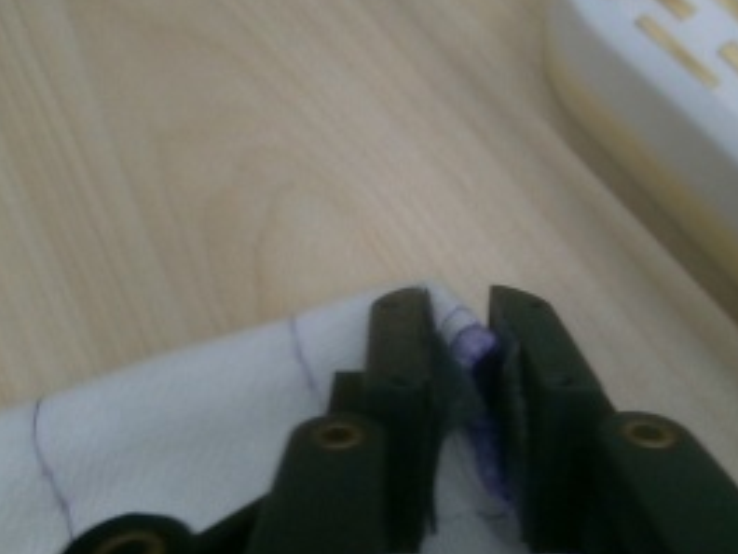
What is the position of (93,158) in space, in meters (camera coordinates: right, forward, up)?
(-0.063, 0.144, 0.027)

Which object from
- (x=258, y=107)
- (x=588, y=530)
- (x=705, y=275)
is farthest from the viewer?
(x=258, y=107)

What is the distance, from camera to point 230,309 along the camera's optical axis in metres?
0.127

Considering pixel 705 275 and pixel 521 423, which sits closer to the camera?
pixel 521 423

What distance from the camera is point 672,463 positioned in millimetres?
61

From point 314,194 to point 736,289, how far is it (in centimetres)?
8.8

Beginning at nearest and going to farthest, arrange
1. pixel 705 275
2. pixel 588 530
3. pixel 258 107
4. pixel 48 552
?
pixel 588 530
pixel 48 552
pixel 705 275
pixel 258 107

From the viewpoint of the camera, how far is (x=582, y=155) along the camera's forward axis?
0.422 ft

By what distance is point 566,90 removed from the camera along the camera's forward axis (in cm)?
12.9

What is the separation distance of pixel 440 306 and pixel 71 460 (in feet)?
0.207

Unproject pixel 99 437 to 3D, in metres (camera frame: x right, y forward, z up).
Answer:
(-0.042, 0.097, -0.025)

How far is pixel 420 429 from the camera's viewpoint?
0.073 metres

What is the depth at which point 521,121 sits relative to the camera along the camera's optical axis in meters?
0.133

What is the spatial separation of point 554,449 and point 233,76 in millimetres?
115

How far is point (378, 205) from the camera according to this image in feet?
0.428

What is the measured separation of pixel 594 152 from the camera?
0.421 ft

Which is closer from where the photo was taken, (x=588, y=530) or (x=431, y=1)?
(x=588, y=530)

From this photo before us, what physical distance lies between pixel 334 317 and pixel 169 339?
0.119 ft

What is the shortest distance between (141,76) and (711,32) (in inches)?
5.03

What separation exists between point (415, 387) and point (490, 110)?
8.2cm

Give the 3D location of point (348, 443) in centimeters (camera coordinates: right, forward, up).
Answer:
(-0.2, 6.7, -1.9)

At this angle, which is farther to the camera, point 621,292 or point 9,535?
point 621,292

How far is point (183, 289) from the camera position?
130mm
